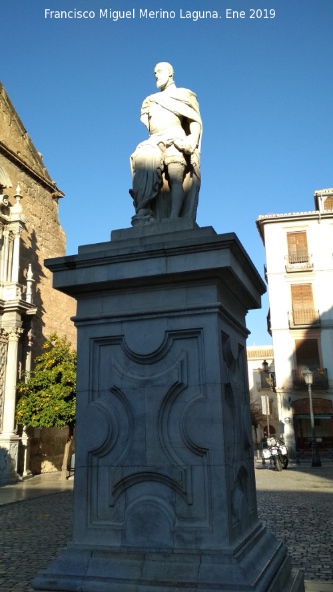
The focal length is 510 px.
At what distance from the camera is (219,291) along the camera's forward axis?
407 centimetres

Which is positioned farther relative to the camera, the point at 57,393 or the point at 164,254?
the point at 57,393

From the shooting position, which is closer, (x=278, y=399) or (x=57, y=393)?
(x=57, y=393)

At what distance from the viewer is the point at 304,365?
98.7 ft

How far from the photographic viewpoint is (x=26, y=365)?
21656mm

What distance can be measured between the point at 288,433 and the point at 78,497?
26.7m

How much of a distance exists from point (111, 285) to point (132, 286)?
0.58 ft

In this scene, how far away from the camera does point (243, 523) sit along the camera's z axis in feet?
13.0

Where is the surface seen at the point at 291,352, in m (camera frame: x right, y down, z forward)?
(7.47, 3.38, 30.45)

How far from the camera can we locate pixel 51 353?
20.3 m

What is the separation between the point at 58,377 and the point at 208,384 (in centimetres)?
1637

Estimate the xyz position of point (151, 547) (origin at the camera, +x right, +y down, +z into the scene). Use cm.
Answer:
(-11, 179, 362)

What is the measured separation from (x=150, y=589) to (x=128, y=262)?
7.69ft

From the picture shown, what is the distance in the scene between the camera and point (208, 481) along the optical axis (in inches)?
144

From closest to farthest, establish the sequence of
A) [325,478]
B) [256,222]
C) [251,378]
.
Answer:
[325,478] → [256,222] → [251,378]

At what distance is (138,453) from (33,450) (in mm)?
19590

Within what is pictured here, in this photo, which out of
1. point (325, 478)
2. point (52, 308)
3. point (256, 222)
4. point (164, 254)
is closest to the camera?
point (164, 254)

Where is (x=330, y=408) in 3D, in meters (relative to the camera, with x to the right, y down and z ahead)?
(9.19, 6.32, 28.62)

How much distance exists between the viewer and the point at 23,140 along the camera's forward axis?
997 inches

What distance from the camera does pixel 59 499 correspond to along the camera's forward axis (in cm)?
1323

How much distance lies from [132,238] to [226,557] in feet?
8.41

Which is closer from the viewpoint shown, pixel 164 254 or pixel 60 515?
pixel 164 254

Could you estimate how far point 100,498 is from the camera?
3.90 m
